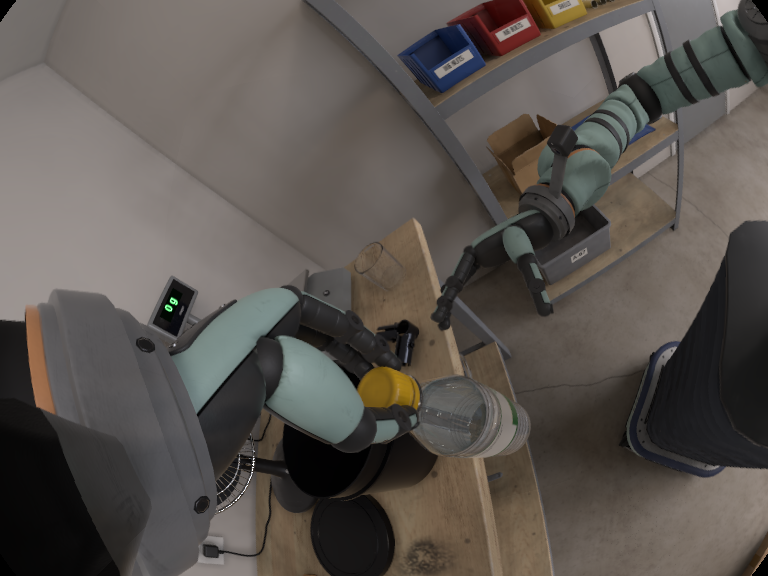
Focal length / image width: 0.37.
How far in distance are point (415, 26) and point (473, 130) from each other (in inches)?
18.53

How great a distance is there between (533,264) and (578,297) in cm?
122.3

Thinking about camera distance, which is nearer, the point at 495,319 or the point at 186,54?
the point at 186,54

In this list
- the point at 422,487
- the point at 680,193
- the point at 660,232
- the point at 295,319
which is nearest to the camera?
the point at 295,319

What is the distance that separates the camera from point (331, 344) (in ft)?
0.507

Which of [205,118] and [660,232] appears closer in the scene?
[205,118]

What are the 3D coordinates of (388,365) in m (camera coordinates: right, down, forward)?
(0.002, 0.043, 0.151)

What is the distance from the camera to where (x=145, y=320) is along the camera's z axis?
0.593m

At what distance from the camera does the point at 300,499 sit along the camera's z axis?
18.17 inches

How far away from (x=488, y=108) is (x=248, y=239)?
1123mm

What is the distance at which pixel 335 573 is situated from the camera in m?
0.319

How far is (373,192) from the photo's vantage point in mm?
1150

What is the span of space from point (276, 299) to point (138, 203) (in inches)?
41.93

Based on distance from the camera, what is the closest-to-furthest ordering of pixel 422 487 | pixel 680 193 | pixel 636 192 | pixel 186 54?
pixel 422 487 < pixel 186 54 < pixel 680 193 < pixel 636 192

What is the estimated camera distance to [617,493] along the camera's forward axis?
59.5 cm

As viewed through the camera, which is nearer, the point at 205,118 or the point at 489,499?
the point at 489,499

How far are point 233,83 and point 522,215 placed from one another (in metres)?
1.067

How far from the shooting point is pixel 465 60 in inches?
19.34

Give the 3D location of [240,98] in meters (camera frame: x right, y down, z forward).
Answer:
(-0.527, -0.695, 0.775)

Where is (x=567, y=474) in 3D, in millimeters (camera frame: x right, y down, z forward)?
(736, 748, 783)

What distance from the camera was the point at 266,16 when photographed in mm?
564

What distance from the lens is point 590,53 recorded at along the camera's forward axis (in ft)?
2.117

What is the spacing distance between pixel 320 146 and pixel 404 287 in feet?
2.336
